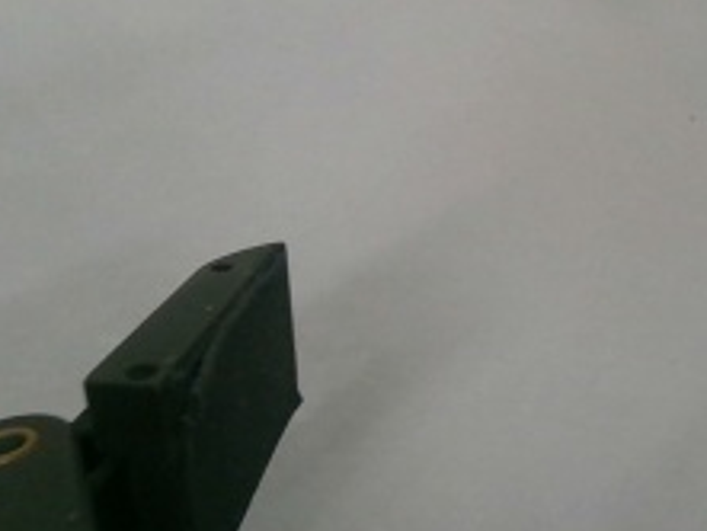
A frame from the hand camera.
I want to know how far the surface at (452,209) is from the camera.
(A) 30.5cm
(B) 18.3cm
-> B
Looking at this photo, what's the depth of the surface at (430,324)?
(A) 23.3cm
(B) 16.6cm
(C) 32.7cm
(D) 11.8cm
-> B
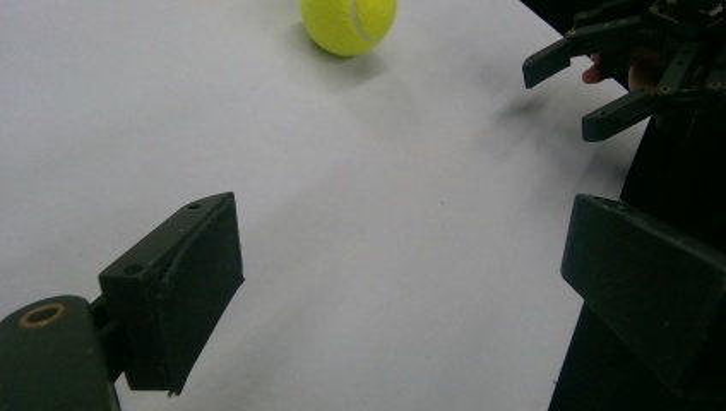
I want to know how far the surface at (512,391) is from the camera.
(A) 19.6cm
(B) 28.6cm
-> A
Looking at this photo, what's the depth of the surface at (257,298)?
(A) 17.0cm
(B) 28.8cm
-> A
